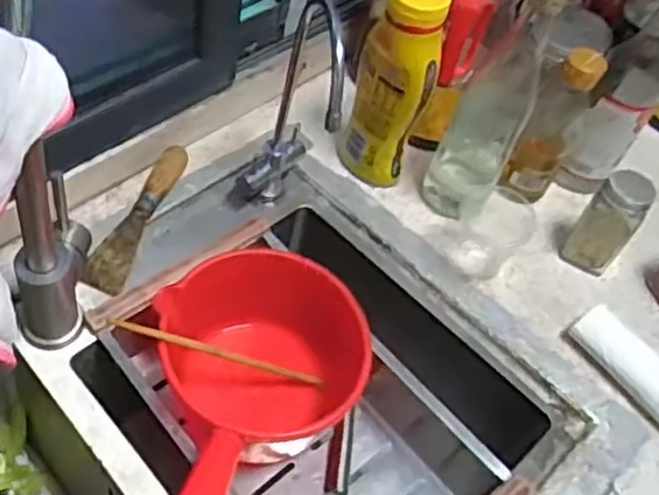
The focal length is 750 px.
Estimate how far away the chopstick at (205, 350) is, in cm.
65.1
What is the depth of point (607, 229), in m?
0.724
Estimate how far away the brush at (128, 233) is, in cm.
74.4
